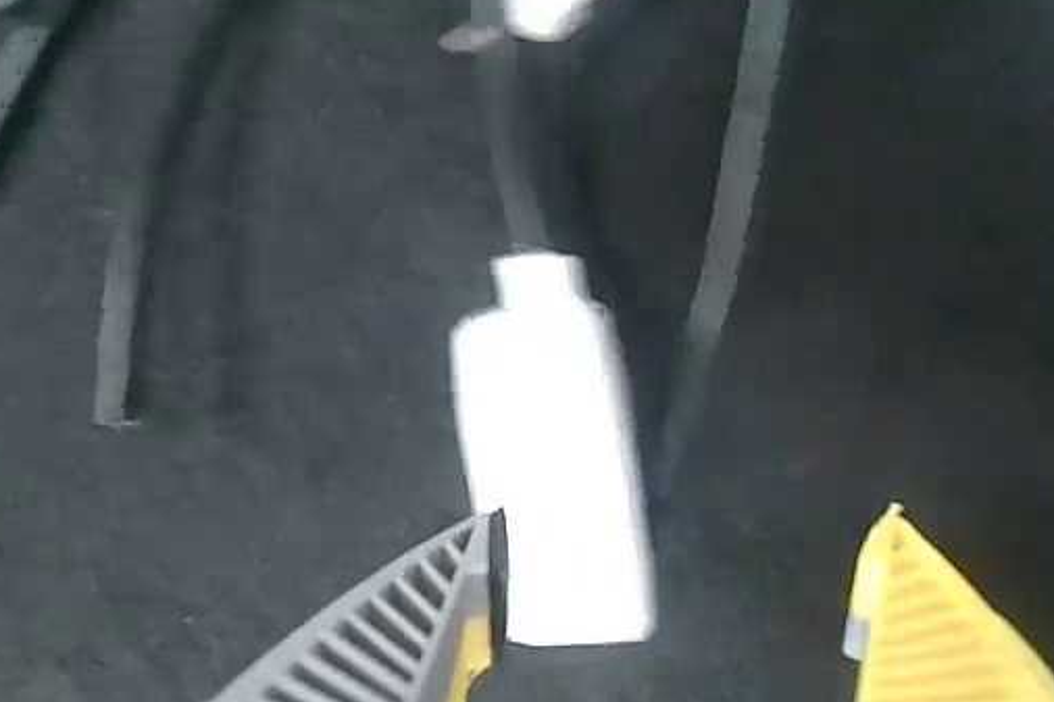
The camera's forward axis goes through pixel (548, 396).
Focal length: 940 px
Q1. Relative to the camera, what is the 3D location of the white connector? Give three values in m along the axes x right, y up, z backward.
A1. (0.001, -0.014, -0.133)

